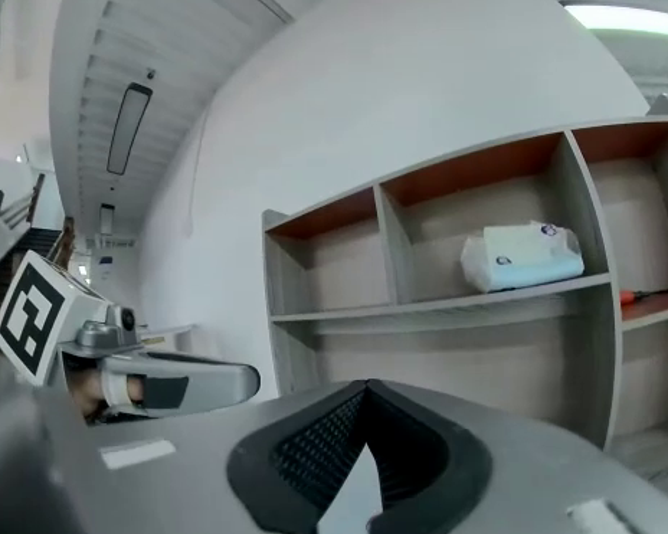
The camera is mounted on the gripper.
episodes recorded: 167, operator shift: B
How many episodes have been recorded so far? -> 167 episodes
Is it the case that the spot at (222,233) is closer to the camera than the tissue pack @ (523,256)? -> No.
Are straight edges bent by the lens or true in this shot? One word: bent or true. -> bent
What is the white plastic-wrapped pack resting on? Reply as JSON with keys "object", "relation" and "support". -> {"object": "white plastic-wrapped pack", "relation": "on", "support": "shelf"}
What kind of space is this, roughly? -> indoor room with white walls
Say the depth of the spot at (398,107). -> 48.4 centimetres.
